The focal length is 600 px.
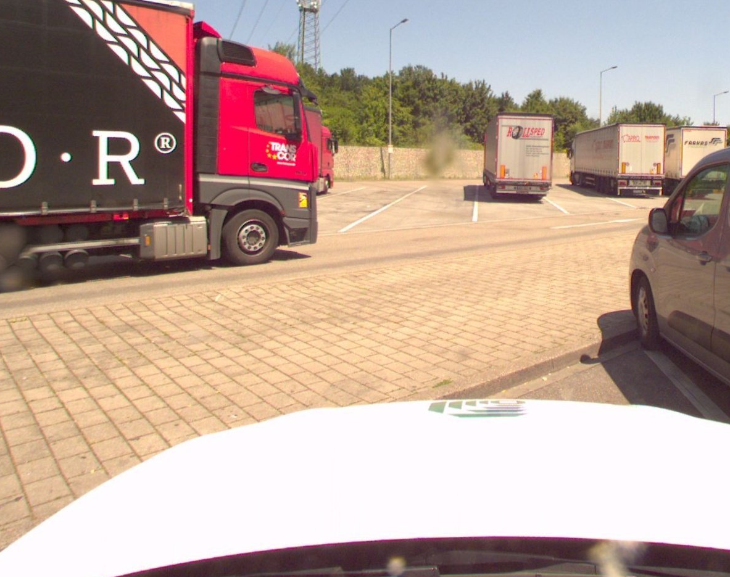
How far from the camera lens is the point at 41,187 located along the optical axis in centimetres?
844

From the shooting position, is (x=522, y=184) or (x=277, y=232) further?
(x=522, y=184)

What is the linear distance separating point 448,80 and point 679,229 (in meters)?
55.1

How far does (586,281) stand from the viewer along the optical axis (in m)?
7.52

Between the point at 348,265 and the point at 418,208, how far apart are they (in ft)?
42.3

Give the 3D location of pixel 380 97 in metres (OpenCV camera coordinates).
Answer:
(1.44, -16.63, 51.59)

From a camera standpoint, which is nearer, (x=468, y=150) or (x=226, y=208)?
(x=226, y=208)

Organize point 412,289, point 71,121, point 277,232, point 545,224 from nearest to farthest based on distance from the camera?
point 412,289, point 71,121, point 277,232, point 545,224

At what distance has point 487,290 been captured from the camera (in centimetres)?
703

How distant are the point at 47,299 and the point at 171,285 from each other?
4.45 ft

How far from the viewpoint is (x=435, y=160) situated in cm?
5121

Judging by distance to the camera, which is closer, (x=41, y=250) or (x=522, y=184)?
(x=41, y=250)

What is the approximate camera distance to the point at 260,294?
7281 millimetres

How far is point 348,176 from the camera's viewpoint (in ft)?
152

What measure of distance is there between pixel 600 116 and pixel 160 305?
215ft

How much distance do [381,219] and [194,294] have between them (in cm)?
1220

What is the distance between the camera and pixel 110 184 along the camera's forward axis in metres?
8.86

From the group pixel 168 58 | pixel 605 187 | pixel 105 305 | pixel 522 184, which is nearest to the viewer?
pixel 105 305

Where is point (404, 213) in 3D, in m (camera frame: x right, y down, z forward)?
(1.47, -2.60, 21.07)

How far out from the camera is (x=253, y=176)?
10.5 metres

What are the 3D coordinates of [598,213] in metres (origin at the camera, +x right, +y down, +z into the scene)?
(8.69, -2.62, 21.02)

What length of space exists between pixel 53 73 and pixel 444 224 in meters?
11.3

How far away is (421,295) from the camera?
6.92 m
